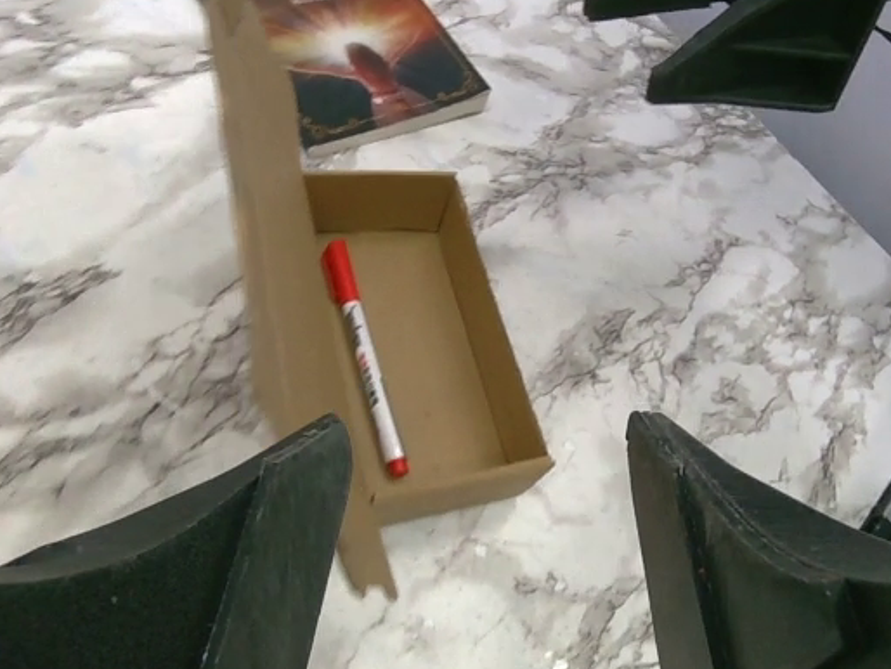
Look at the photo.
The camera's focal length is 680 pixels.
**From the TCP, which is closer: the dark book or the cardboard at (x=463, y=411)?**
The cardboard.

